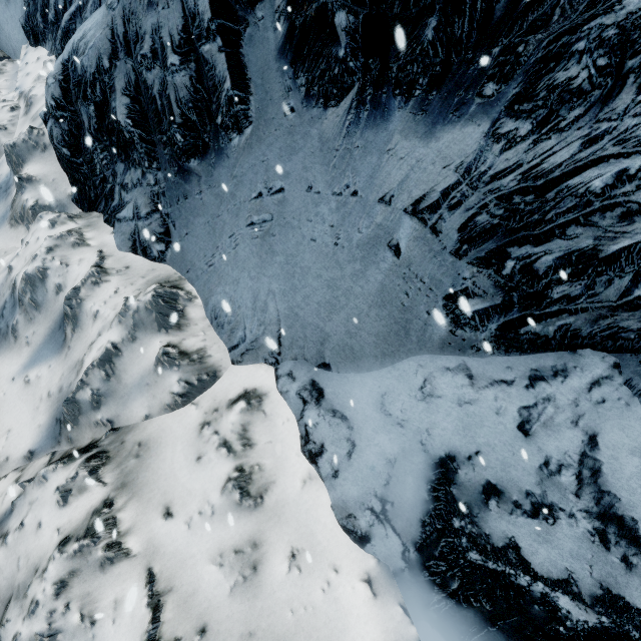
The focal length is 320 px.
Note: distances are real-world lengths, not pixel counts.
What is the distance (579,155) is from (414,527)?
3.68 meters

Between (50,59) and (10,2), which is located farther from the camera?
(10,2)

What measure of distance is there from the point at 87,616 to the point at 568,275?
5305mm

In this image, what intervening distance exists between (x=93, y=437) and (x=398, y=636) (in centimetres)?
421

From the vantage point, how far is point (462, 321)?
3.33 meters

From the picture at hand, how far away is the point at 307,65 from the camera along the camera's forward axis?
447 cm

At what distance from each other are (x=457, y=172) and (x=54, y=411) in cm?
613

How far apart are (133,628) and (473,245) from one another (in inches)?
189

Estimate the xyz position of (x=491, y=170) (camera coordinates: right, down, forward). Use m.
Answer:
(1.70, -1.49, 3.18)

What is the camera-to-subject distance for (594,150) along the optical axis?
2.69 metres

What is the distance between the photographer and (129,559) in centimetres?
320

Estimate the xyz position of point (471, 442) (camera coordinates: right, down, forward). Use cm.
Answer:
(146, 118, 311)

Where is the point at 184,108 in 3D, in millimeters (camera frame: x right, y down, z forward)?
(-2154, -3361, 5086)

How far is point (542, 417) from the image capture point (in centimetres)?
291

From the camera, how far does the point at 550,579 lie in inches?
94.0

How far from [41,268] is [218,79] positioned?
415cm

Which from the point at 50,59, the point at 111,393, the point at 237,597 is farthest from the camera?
the point at 50,59

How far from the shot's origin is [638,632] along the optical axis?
2170mm

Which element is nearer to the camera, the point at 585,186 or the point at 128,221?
the point at 585,186

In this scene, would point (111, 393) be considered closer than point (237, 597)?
No

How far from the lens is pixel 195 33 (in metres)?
5.04

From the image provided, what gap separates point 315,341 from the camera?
4047mm

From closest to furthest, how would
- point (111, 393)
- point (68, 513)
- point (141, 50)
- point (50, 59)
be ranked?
point (68, 513) < point (111, 393) < point (141, 50) < point (50, 59)
